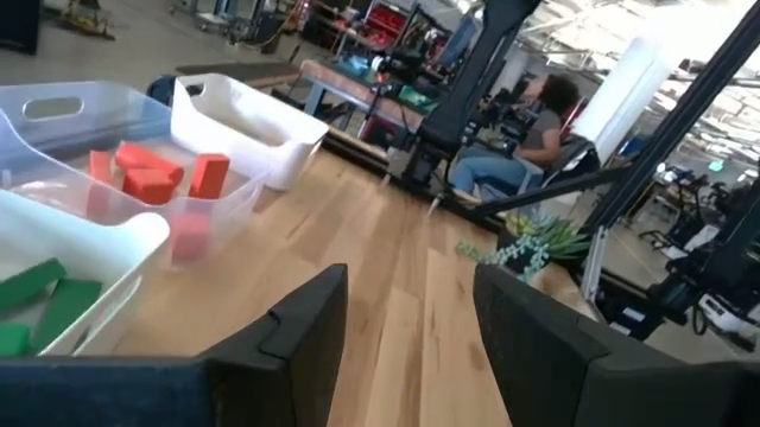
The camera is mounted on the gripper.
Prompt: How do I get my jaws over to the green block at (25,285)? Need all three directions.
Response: 232 mm to the left, 65 mm down and 109 mm forward.

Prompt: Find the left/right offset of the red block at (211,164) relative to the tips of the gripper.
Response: Should be 185 mm to the left.

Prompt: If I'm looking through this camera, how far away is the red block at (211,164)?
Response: About 390 mm from the camera.

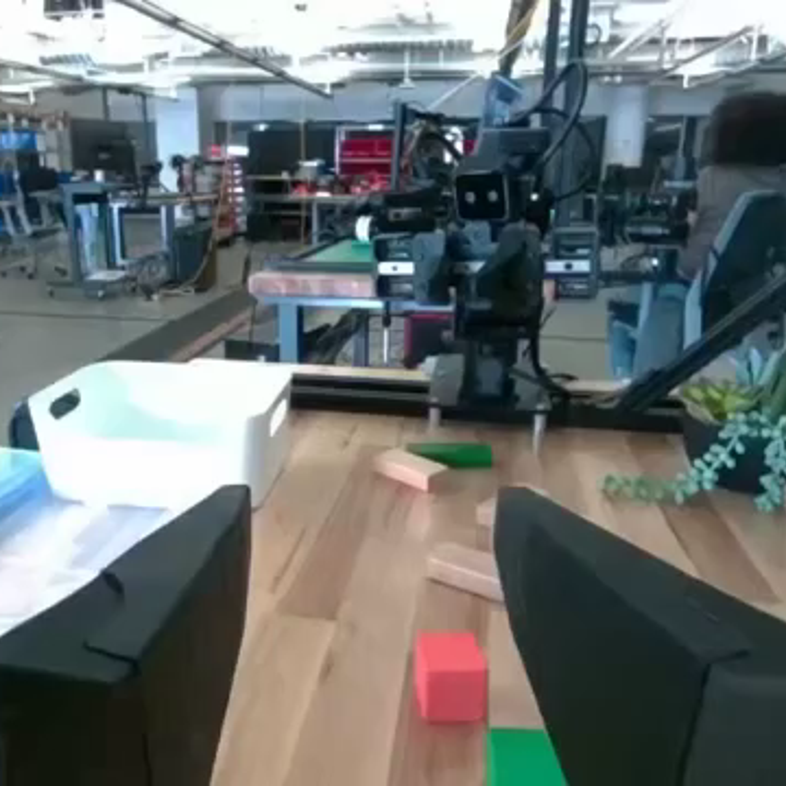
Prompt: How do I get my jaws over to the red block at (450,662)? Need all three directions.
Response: 52 mm to the right, 182 mm down and 182 mm forward.

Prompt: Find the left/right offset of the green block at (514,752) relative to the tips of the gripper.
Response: Should be 70 mm to the right.

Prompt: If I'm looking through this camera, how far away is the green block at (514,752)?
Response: About 295 mm from the camera.

